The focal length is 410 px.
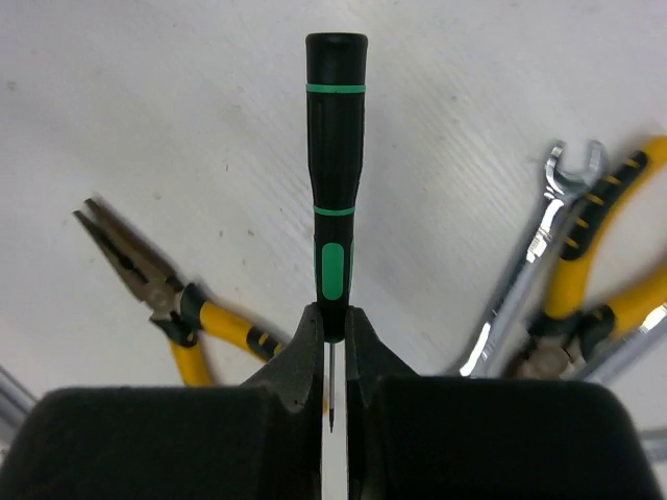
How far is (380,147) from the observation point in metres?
0.178

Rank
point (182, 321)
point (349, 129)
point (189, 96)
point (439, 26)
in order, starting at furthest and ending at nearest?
point (182, 321)
point (189, 96)
point (439, 26)
point (349, 129)

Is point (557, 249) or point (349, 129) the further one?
point (557, 249)

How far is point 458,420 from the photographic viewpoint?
33 millimetres

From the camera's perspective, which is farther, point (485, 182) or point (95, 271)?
point (95, 271)

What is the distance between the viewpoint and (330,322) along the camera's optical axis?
13.2cm

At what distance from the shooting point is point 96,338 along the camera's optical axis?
9.02 inches

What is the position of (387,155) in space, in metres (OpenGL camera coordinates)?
(0.021, 0.042, -0.179)

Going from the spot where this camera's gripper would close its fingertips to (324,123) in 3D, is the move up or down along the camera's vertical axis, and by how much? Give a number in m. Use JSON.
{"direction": "up", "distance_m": 0.055}

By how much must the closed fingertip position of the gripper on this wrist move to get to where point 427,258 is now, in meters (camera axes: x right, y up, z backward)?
(0.043, 0.020, -0.042)

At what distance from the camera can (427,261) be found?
7.54 inches

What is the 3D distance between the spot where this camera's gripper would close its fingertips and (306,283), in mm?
56

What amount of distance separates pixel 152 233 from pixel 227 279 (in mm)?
44

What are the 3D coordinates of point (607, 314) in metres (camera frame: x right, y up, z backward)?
(0.119, -0.027, -0.180)

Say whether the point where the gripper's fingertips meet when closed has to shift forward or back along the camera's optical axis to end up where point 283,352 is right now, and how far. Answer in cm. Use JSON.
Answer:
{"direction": "back", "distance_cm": 4.9}

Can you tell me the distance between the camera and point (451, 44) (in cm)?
16.2

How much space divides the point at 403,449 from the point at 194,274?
192 mm

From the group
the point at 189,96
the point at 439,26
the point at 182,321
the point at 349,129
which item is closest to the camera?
the point at 349,129

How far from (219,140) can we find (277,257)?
61mm

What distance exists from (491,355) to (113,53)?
22.4cm

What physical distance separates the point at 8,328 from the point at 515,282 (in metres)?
0.278

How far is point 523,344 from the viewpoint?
19.8 centimetres

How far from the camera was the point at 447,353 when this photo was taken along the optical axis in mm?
205

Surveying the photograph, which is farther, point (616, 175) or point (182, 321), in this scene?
point (182, 321)

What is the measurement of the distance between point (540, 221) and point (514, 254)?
0.018 metres

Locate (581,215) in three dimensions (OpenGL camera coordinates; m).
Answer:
(0.101, 0.016, -0.170)

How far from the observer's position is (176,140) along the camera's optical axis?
7.40 inches
